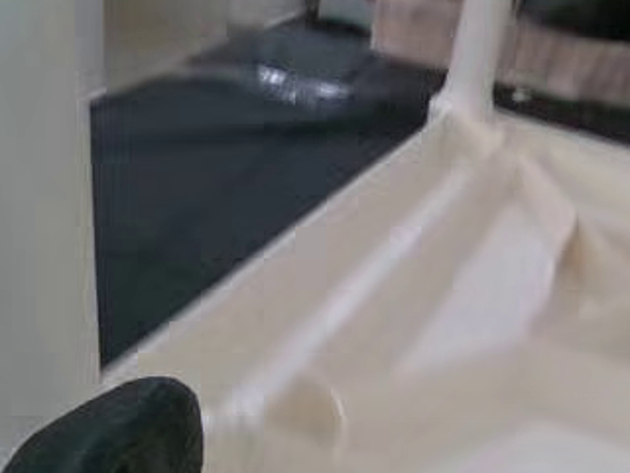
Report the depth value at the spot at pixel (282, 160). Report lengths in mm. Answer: 528
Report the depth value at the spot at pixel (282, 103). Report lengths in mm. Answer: 646
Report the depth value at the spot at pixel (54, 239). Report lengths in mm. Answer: 184
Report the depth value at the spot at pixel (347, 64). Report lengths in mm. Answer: 771
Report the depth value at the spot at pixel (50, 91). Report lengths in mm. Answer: 173
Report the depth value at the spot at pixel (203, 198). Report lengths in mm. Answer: 467
